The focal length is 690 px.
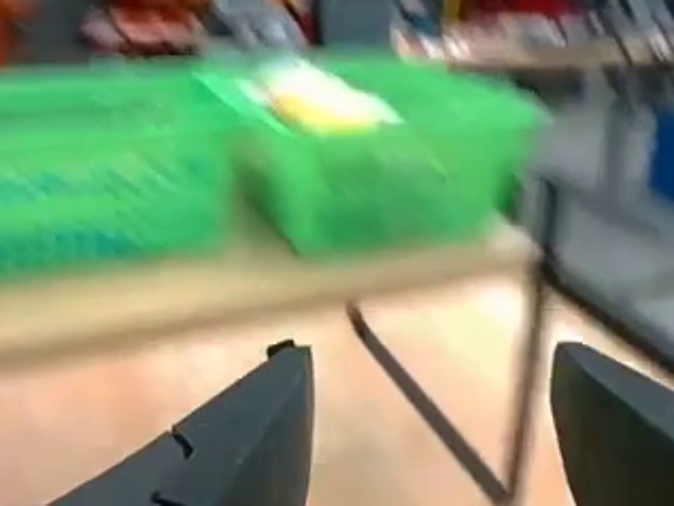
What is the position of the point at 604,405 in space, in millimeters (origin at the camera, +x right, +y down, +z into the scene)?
(34, 19, 85)

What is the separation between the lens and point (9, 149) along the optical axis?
0.23m

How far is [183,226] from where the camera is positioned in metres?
0.27

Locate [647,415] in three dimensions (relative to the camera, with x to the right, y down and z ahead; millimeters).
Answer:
(35, 18, 76)

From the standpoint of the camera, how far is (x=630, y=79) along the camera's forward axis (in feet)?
8.98

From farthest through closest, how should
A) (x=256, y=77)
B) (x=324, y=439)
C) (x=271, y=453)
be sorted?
1. (x=324, y=439)
2. (x=256, y=77)
3. (x=271, y=453)

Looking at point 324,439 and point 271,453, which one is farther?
point 324,439

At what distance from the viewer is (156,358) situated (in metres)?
0.48

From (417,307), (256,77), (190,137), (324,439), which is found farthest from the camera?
(417,307)

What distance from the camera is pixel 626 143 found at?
289.2 cm

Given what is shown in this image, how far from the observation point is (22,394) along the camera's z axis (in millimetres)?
443

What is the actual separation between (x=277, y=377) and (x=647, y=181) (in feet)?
11.35

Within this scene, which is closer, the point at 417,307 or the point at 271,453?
the point at 271,453

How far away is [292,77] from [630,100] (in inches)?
109.82

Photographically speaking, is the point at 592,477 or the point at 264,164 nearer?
the point at 592,477

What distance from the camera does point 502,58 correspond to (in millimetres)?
2303

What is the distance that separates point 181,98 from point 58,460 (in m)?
0.21

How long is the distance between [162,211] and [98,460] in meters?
0.19

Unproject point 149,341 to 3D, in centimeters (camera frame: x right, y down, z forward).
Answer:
(-6.4, 3.0, 23.7)

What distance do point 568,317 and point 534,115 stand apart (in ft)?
0.95

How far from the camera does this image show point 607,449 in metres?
0.08

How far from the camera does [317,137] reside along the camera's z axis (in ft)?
0.80

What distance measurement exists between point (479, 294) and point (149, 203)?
14.30 inches
